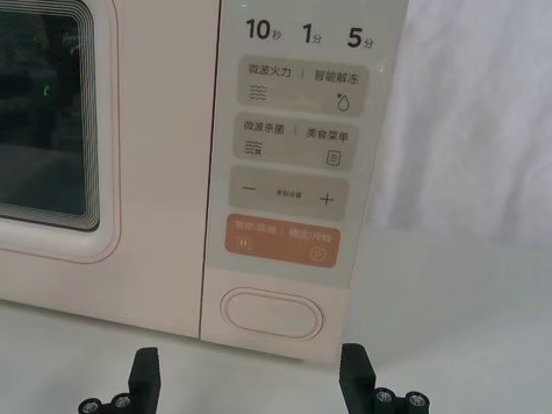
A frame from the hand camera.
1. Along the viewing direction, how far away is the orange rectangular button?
The orange rectangular button sits about 9.5 in away.
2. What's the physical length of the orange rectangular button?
Approximately 2.3 in.
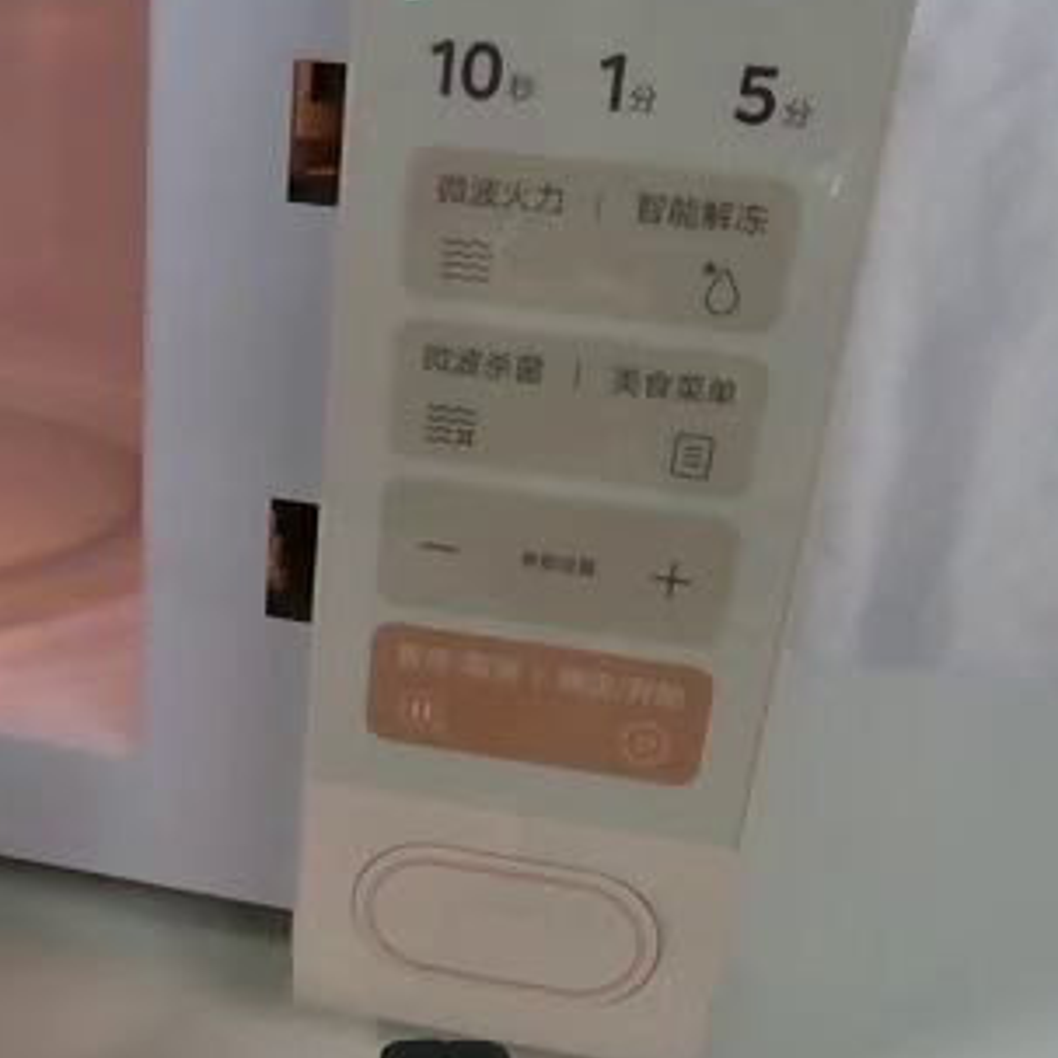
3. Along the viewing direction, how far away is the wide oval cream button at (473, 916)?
The wide oval cream button at (473, 916) sits about 10.2 in away.
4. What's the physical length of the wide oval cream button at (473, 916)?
Approximately 2.2 in.
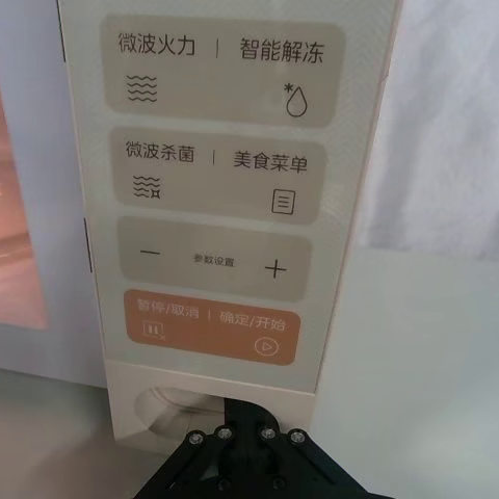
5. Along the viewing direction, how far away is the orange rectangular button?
The orange rectangular button sits about 5.5 in away.
